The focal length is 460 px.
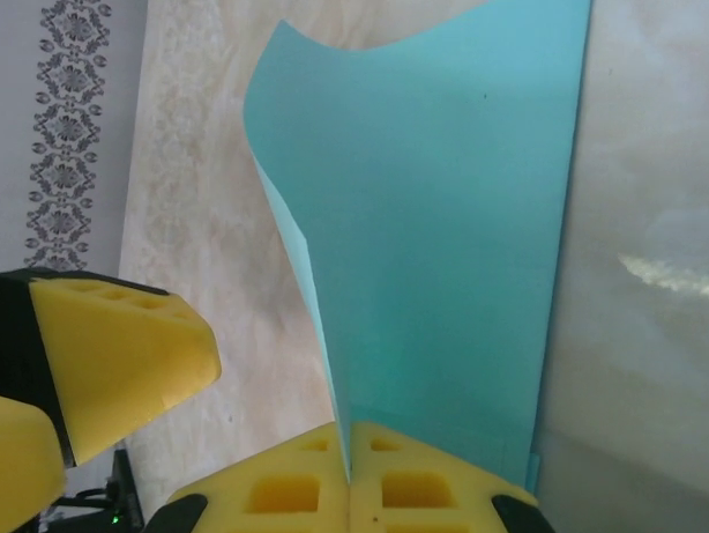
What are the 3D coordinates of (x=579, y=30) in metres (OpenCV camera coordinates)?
(0.044, -0.046, 0.088)

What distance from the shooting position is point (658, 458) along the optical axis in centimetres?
7.3

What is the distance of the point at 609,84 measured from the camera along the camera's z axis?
0.085 metres

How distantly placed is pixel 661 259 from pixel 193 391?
10.9cm

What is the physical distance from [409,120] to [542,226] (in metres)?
0.046

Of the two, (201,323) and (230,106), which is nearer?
(201,323)

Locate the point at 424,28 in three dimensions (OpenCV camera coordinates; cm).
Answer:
(2.0, -6.7, 12.7)

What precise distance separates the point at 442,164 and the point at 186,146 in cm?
26.7

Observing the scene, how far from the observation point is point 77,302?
119mm

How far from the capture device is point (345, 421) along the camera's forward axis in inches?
3.10

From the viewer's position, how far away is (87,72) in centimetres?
52.8

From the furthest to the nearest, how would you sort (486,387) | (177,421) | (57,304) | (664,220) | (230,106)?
(177,421), (230,106), (57,304), (486,387), (664,220)

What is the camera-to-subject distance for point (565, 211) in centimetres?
9.0

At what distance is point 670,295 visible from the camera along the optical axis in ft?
0.243

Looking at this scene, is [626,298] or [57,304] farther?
[57,304]

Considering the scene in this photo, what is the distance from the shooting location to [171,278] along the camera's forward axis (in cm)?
33.5

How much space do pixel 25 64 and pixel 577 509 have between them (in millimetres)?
646

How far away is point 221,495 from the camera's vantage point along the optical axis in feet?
0.205

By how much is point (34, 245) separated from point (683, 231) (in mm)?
645

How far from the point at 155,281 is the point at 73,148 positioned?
0.281m

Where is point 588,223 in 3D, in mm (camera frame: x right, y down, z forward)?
(44, -8, 86)

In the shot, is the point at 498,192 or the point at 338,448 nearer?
the point at 338,448

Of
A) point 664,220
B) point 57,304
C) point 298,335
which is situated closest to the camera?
point 664,220
